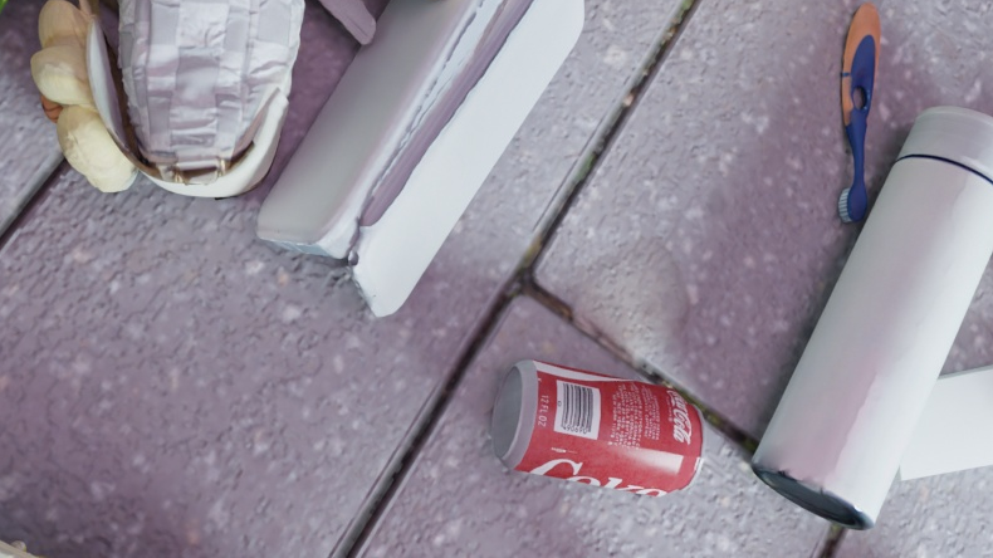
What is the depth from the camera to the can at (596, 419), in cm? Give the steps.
Opposite edges: (493, 409), (703, 448)
True size across the line of sight ≈ 10.6 cm
Size in pixels = √((703 - 493)² + (448 - 409)²) = 214 px
Focal length ≈ 1150 px
Depth = focal length · true size / size in pixels = 1150 · 10.6 / 214 = 57.0 cm
